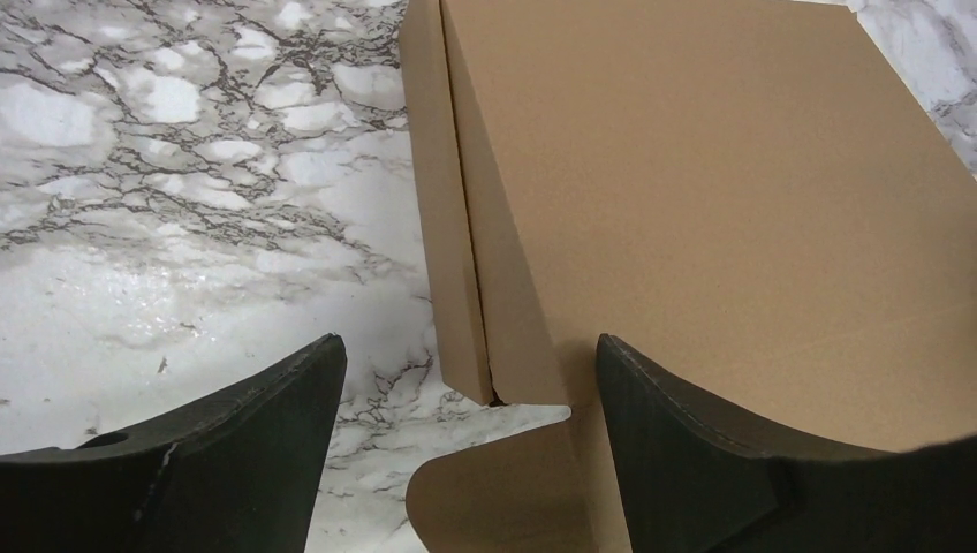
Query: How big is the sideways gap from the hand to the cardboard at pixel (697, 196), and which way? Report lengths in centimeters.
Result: right by 8.6
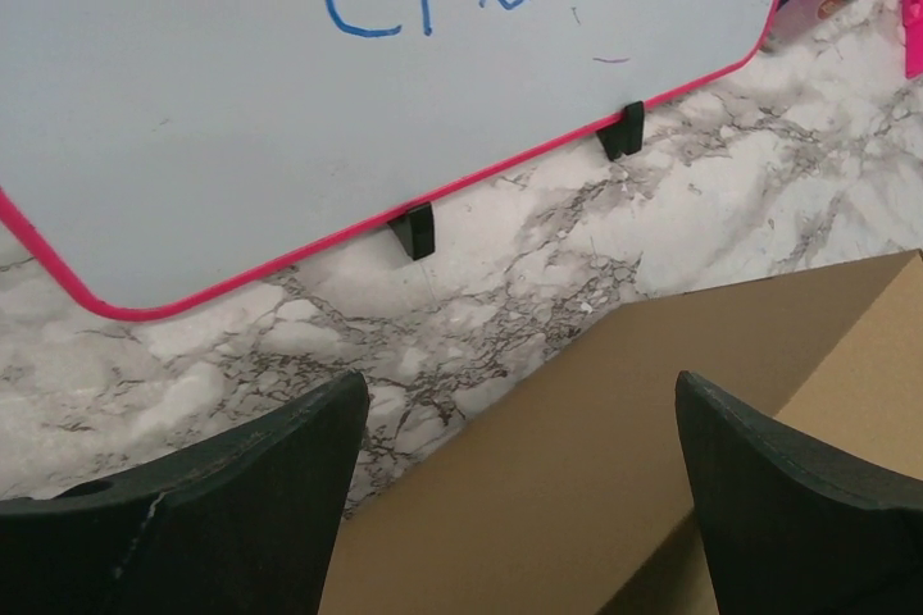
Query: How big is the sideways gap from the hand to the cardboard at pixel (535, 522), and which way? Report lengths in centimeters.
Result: right by 0.4
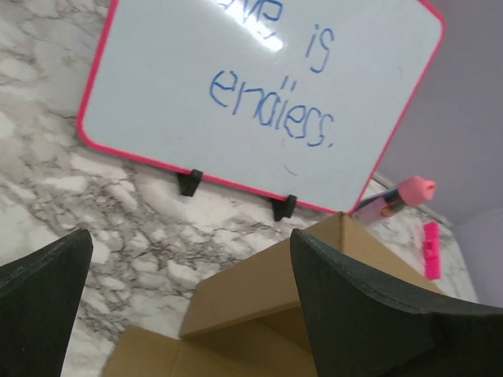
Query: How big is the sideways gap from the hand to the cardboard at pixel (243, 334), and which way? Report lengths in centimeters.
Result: right by 4.7
